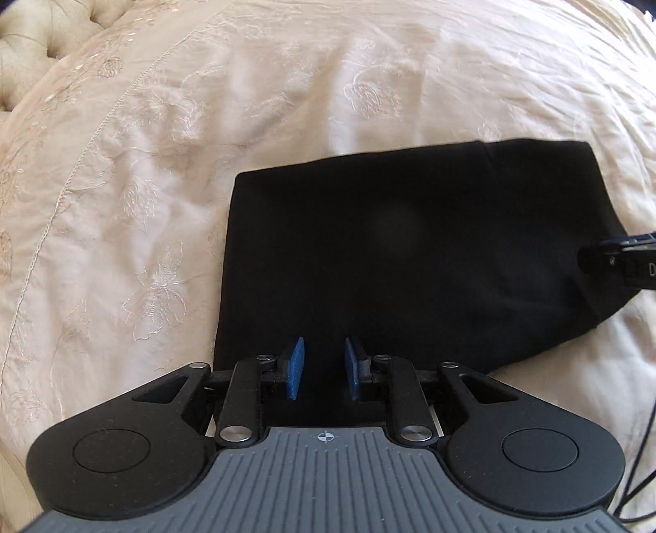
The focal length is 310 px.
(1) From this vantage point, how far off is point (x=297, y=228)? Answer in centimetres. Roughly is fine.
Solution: 19
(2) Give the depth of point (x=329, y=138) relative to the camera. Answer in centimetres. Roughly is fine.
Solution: 24
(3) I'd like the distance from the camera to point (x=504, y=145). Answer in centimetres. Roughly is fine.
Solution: 19
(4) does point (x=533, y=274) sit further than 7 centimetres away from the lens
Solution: yes
